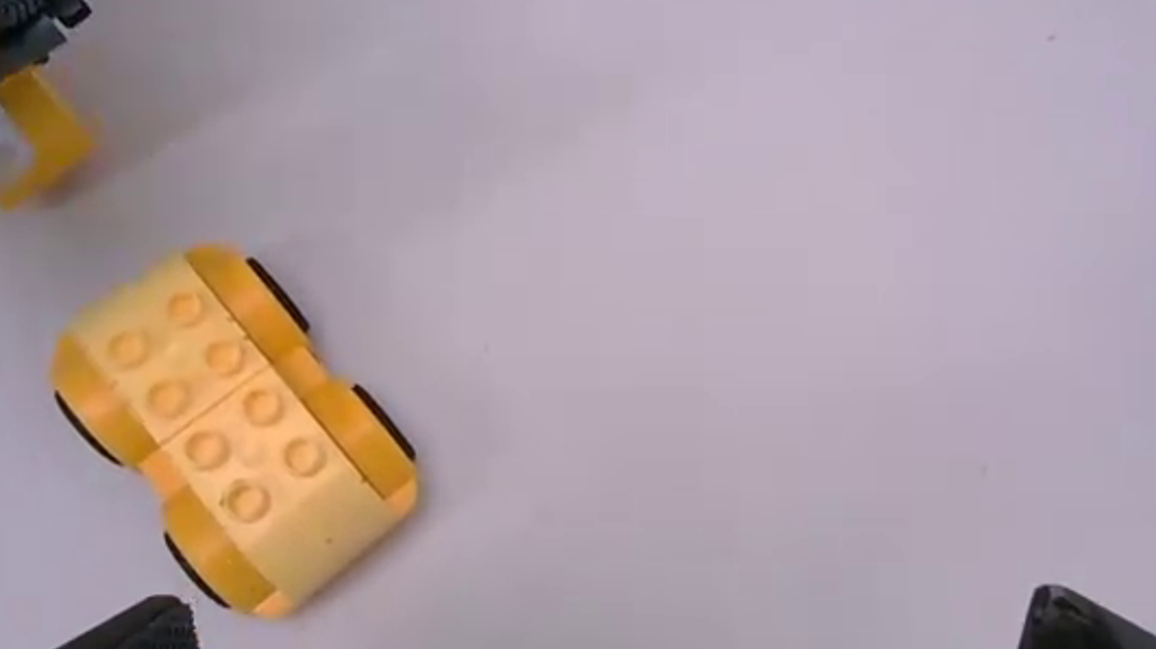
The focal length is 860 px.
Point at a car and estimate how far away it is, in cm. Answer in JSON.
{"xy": [190, 377], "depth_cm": 20.5}
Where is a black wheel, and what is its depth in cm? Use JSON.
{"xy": [286, 301], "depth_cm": 24.4}
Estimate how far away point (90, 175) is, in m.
0.258
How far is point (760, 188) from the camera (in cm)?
29.0
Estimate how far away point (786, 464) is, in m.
0.262
